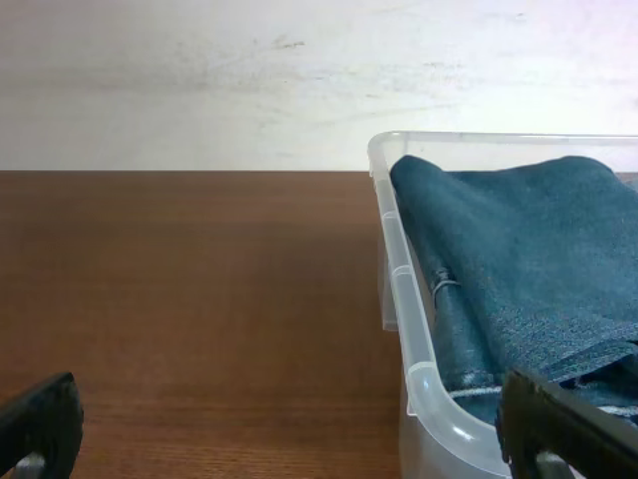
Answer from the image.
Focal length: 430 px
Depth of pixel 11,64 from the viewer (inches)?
~21.8 inches

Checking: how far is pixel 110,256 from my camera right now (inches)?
~17.4 inches

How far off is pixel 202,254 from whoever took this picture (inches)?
~17.5 inches

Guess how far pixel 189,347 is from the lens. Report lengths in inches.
~13.1 inches

